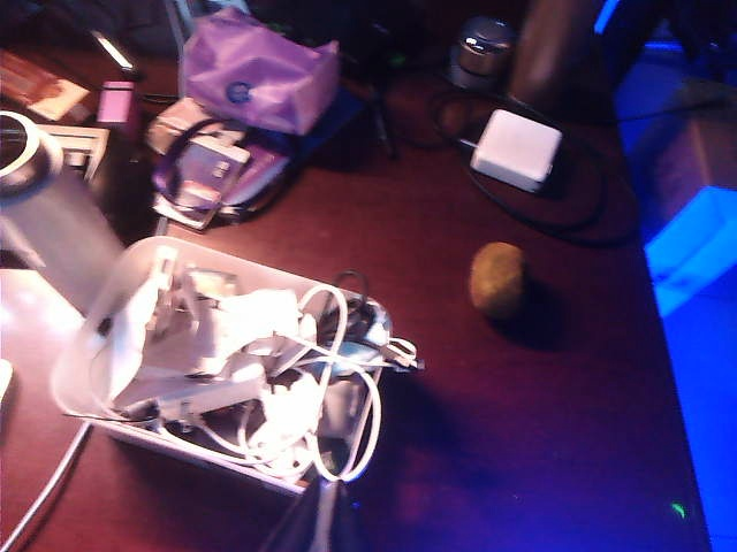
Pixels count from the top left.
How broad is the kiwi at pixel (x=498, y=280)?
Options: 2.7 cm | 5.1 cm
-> 5.1 cm
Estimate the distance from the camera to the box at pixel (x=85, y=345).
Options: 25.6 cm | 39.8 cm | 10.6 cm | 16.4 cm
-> 39.8 cm
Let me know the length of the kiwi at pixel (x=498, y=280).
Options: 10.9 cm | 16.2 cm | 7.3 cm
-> 7.3 cm
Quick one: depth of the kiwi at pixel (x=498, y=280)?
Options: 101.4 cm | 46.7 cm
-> 46.7 cm
